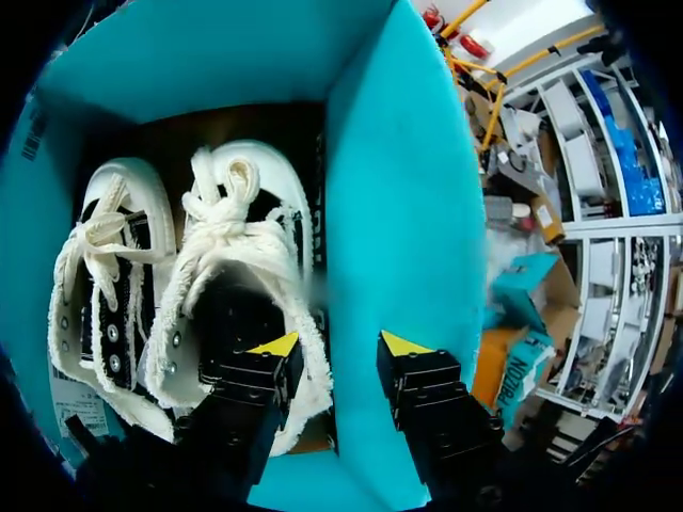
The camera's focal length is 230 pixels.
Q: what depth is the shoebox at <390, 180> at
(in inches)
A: ~3.9 inches
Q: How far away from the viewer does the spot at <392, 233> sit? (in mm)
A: ~100 millimeters
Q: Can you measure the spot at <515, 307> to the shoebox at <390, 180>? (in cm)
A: ~115.9 centimeters
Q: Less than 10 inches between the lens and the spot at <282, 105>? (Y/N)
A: Y
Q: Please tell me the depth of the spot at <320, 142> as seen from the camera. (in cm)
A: ~17.9 centimeters
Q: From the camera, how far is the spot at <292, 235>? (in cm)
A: ~16.2 centimeters
